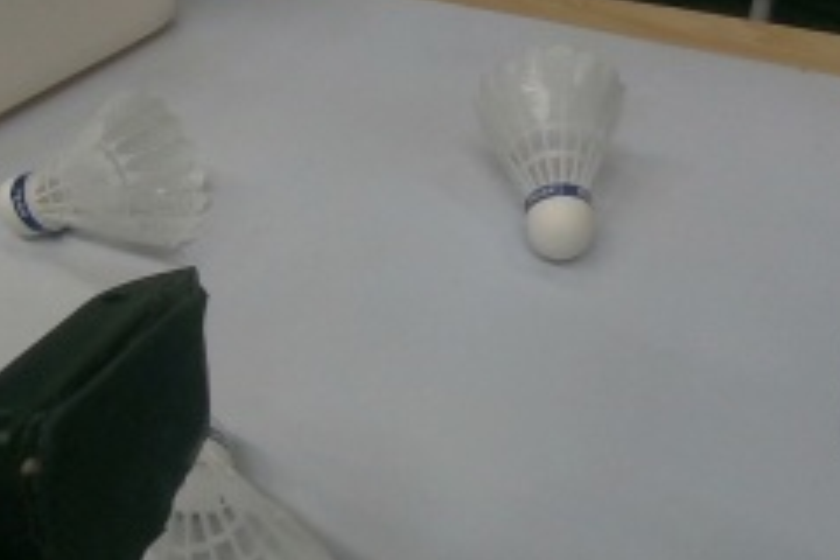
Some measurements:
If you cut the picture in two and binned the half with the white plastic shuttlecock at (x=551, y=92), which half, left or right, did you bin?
right
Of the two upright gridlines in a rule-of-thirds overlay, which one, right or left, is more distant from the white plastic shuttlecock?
left
